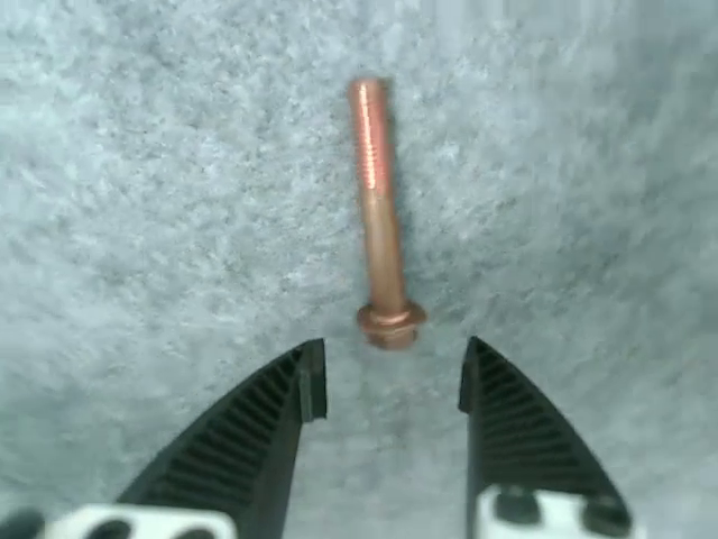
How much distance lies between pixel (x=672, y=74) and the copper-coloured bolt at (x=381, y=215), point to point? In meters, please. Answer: 0.084 m
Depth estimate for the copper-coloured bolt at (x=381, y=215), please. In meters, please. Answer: 0.139 m
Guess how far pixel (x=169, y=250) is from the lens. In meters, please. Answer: 0.148 m
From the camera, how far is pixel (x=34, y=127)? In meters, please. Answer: 0.132 m
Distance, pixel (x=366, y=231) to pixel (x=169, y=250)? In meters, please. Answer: 0.058 m
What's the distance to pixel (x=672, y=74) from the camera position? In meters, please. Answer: 0.133 m
